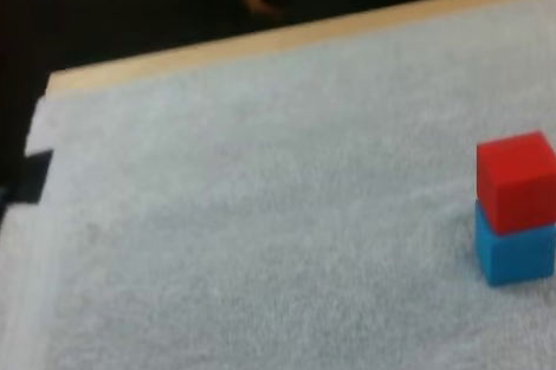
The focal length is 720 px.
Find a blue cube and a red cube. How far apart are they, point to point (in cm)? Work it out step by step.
Blue cube: at (518, 257), depth ≈ 39.9 cm
Red cube: at (522, 174), depth ≈ 37.2 cm
Gap across the image ≈ 4.1 cm
Depth gap = 39.9 - 37.2 = 2.7 cm
Straight-line distance = sqrt(gap across the image^2 + depth gap^2) = sqrt(4.1^2 + 2.7^2) = 4.9 cm
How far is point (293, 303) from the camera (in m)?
0.425
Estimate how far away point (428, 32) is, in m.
0.656
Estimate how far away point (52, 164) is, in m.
0.590
